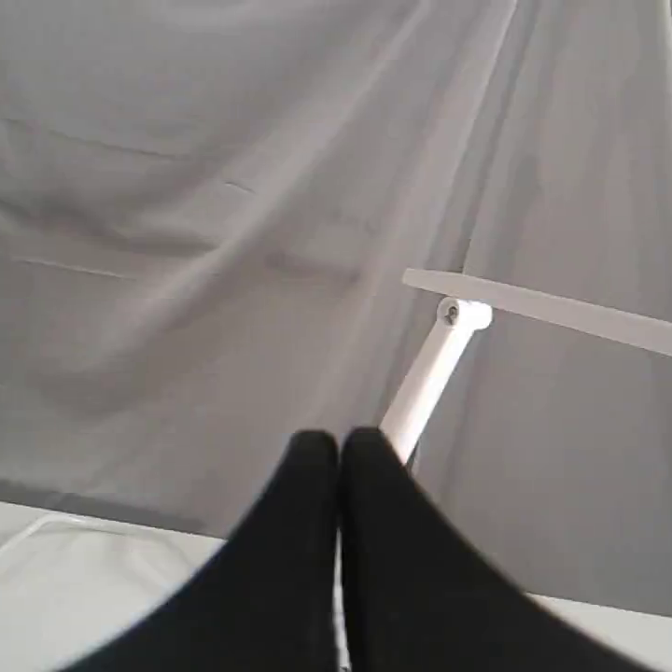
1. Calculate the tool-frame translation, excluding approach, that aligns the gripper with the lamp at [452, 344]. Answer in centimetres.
right 7.8 cm, then down 14.2 cm
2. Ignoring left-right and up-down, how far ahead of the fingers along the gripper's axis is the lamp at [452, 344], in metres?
around 0.371 m
